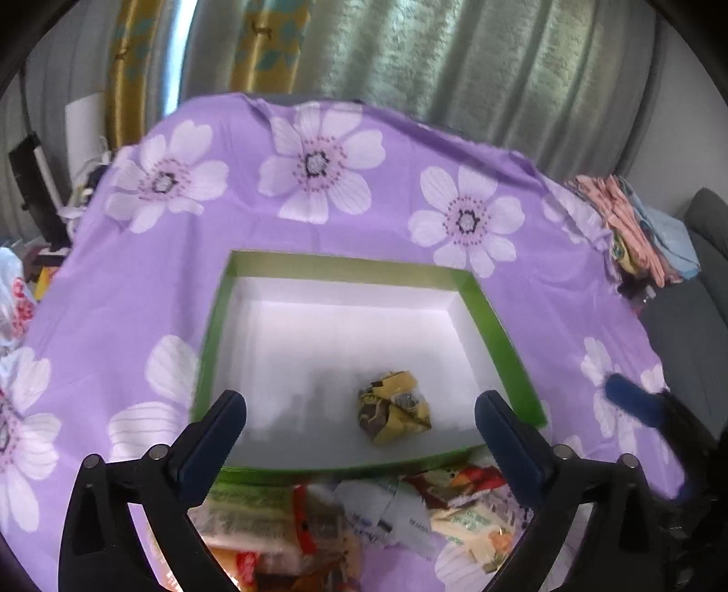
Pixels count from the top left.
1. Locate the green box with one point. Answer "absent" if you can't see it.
x=207, y=345
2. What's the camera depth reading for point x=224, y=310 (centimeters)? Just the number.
22.9
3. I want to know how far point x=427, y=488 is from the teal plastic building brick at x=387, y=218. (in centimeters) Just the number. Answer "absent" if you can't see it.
absent
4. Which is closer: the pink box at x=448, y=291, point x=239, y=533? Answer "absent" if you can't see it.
absent
